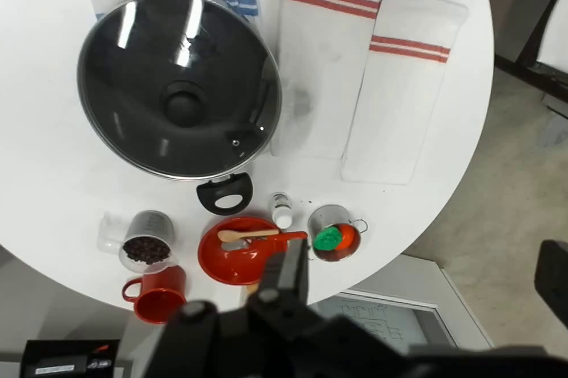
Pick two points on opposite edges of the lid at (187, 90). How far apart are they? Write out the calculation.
Actual size ≈ 24.0 cm
Endpoints: (78, 90), (280, 90)
Size in the image = 280 − 78 = 202 px
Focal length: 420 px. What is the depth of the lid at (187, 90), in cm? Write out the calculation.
Depth = focal length × actual size ÷ size in the image = 420 × 24.0 ÷ 202 = 49.9 cm
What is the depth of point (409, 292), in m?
1.555
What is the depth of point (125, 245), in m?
0.652
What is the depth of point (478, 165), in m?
1.632
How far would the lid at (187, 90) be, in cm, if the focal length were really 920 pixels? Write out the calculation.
Depth = focal length × actual size ÷ size in the image = 920 × 24.0 ÷ 202 = 109.3 cm
